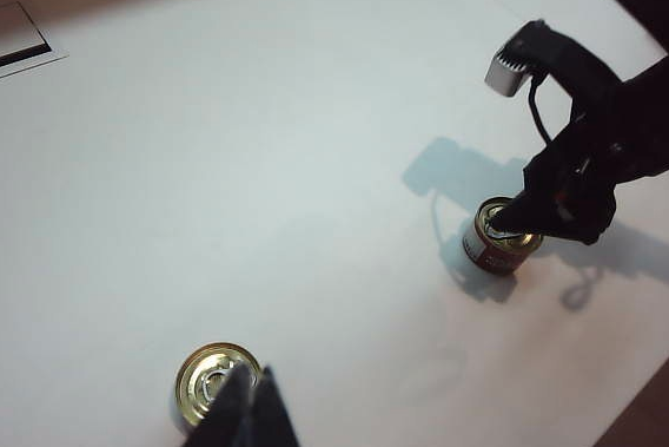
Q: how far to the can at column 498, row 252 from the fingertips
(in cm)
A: 37.2
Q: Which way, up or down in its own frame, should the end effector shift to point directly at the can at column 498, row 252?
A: down
